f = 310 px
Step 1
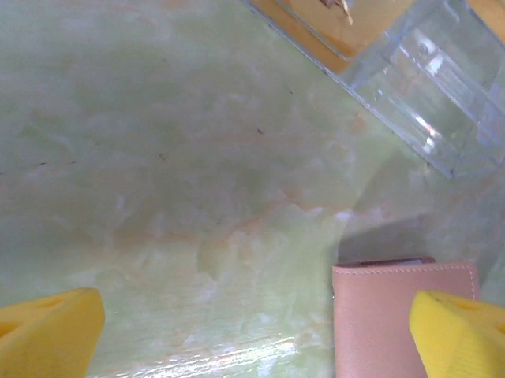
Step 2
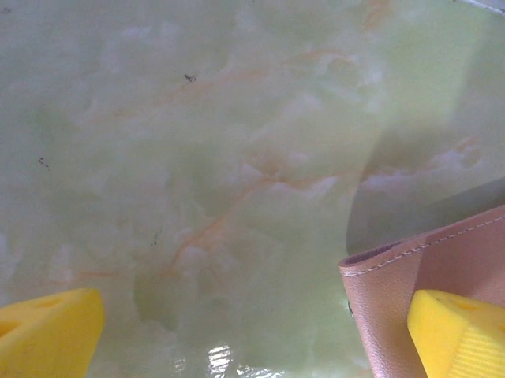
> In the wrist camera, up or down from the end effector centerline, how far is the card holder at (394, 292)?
Down 0.1 centimeters.
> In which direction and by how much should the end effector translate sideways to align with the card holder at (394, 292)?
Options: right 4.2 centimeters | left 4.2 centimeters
right 4.2 centimeters
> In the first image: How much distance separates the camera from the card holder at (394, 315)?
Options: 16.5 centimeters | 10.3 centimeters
16.5 centimeters
